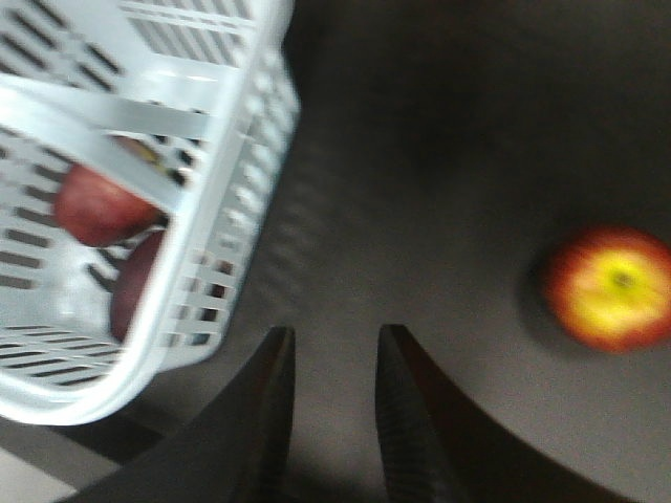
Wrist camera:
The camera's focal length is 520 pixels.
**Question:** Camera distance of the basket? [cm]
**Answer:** 43.5 cm

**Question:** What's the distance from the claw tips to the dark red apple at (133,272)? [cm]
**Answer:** 25.4 cm

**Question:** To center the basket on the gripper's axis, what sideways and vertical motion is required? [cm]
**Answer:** 12.2 cm to the left and 3.8 cm up

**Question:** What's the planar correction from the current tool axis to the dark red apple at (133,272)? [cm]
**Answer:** 12.9 cm to the left and 7.3 cm down

